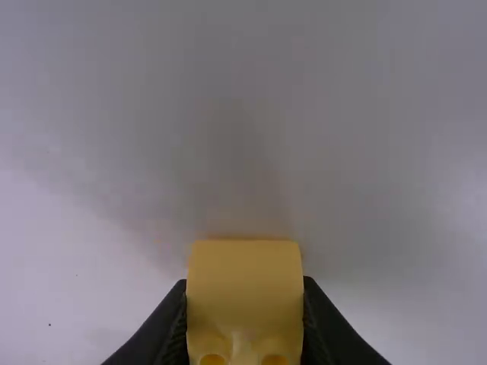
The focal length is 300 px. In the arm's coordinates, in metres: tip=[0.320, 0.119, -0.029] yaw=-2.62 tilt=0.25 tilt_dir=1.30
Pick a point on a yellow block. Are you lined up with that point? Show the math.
Yellow block: pixel (243, 292)
Going straight down, the gripper lands at: (246, 295)
Gap right in the image ≈ 0.001 m
Gap up in the image ≈ 0.011 m
Image right, in the arm's axes = (cos(yaw), sin(yaw)) = (cos(-2.62), sin(-2.62)) = (-0.867, -0.498)
Image up, in the arm's axes = (-sin(yaw), cos(yaw)) = (0.498, -0.867)
Move = gap right × image right + gap up × image up = 0.001 × (-0.867, -0.498) + 0.011 × (0.498, -0.867) = (0.005, -0.010) m
Target = tip + move = (0.320, 0.119) + (0.005, -0.010) = (0.325, 0.109) m
Length of the move = √(0.005² + (-0.010)²) = 0.011 m
Lined up (within 0.02 m)? 0.011 < 0.02, so yes
